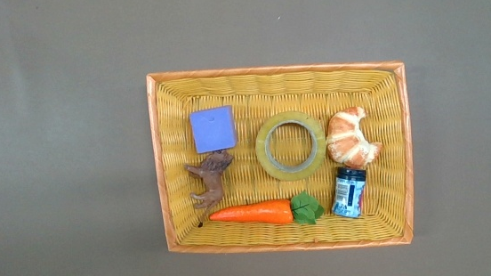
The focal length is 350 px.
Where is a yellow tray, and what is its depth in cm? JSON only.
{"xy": [317, 90], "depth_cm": 57.0}
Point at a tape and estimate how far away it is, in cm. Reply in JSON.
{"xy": [285, 173], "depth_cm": 56.7}
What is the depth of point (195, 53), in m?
0.581
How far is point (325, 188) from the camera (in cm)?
59.5
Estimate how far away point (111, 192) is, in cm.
60.4
